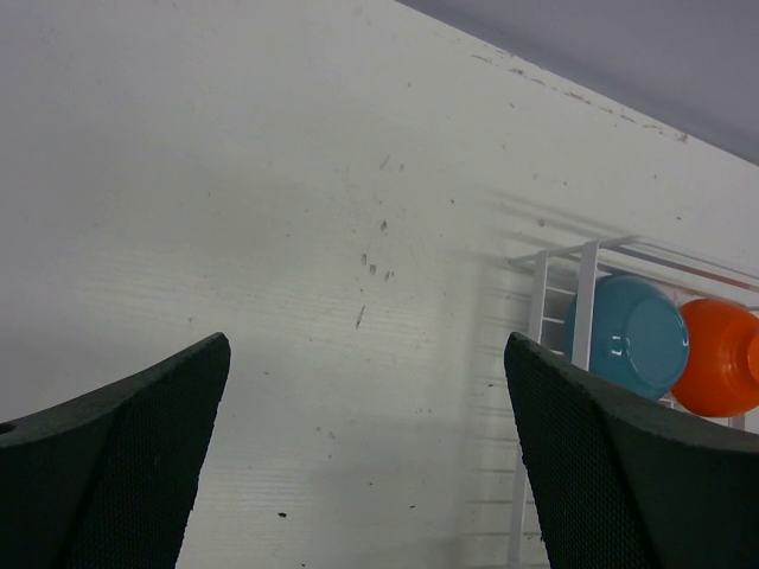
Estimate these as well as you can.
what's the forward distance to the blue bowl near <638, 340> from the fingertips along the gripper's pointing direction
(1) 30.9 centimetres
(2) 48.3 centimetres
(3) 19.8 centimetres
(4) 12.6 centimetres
4
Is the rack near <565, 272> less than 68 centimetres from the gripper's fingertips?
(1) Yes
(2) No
1
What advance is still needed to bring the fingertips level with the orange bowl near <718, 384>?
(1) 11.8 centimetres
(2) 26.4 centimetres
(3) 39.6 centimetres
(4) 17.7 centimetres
1
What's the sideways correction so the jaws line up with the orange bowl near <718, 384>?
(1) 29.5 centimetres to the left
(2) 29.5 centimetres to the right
2
